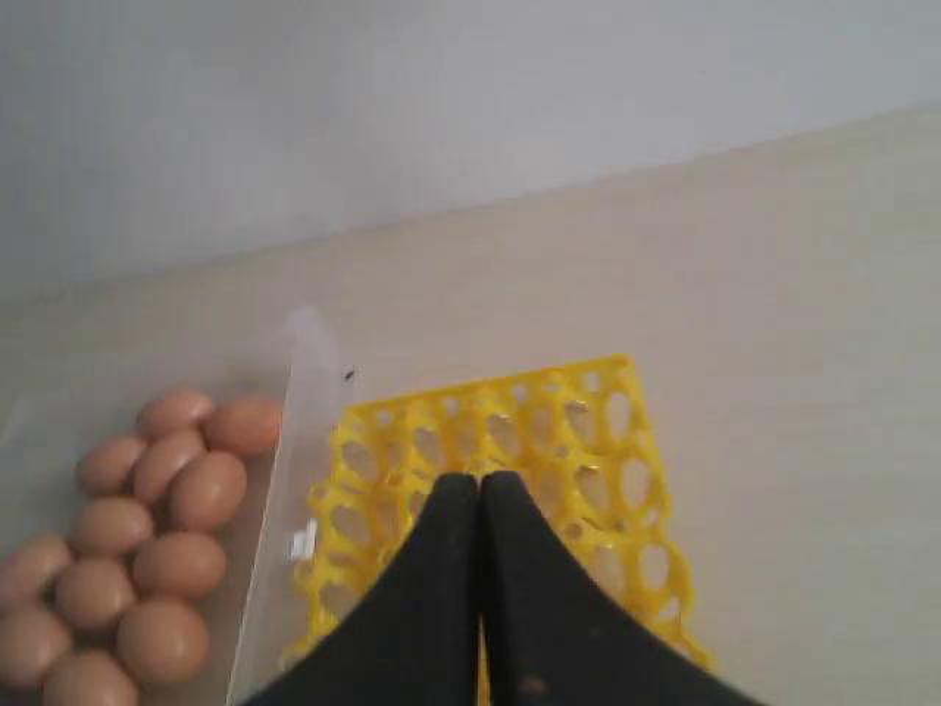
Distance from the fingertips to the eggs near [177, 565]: thirty-five centimetres.
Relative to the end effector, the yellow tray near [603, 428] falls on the right.
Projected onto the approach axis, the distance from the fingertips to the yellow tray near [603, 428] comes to twenty-seven centimetres.
